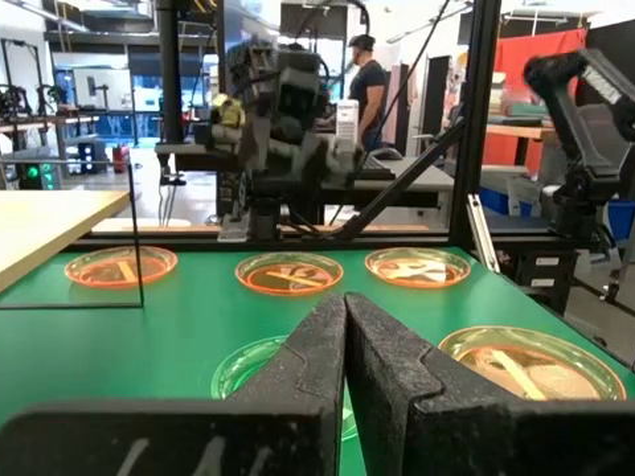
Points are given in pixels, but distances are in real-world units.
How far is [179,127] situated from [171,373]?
840 mm

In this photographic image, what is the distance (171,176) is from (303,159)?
28.04 inches

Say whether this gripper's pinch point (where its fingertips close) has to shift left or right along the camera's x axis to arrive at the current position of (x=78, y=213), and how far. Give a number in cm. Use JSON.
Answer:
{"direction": "left", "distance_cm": 22.9}

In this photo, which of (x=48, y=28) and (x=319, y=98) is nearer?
(x=319, y=98)

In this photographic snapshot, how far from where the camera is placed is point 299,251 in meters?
0.744

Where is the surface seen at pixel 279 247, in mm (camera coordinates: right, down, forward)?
(-66, 17, 740)

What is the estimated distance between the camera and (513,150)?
8.816 feet

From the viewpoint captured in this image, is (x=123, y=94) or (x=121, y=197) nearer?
(x=121, y=197)

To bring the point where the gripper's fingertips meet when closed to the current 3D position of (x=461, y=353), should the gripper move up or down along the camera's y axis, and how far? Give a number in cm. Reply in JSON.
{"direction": "down", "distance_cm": 10.0}

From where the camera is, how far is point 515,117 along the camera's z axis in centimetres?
247.9

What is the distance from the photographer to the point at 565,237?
2.746 feet

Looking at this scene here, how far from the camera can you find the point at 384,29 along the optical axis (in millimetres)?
4998

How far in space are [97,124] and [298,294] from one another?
4.727 metres

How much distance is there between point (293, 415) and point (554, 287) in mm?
929

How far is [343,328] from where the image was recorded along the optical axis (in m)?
0.083

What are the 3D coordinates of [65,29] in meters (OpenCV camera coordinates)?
(-2.624, -2.168, 4.353)

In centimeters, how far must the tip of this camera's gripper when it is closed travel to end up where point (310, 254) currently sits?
58.4

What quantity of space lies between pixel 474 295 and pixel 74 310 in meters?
0.520

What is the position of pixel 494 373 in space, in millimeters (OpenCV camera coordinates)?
(170, 131, 415)

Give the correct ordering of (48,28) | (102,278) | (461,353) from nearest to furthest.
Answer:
1. (461,353)
2. (102,278)
3. (48,28)

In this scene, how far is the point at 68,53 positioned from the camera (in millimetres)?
4390

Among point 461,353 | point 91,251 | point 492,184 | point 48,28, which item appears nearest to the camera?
point 461,353

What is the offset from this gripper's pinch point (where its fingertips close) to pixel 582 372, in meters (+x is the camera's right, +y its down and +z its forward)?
(0.250, 0.110, 0.308)

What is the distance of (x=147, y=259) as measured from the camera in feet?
2.158

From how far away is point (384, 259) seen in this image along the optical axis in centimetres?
69.6

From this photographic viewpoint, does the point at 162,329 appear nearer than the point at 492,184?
Yes

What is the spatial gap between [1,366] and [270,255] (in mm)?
379
